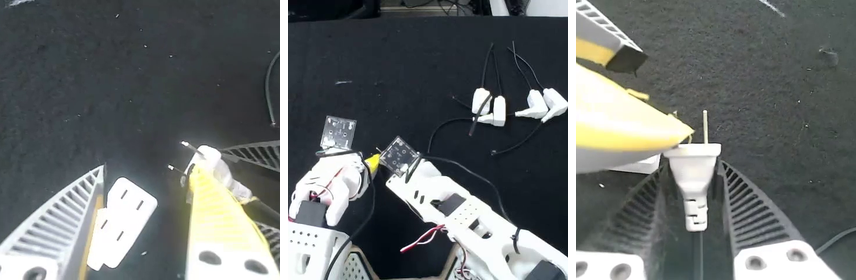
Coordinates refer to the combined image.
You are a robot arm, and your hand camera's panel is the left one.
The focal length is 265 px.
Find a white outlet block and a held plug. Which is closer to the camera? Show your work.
White outlet block: pixel (119, 223), depth ≈ 16.8 cm
Held plug: pixel (209, 160), depth ≈ 12.9 cm
Comparison: 12.9 < 16.8
Closer: held plug
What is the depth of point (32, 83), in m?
0.217
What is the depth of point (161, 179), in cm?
19.1
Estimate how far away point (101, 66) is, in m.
0.223
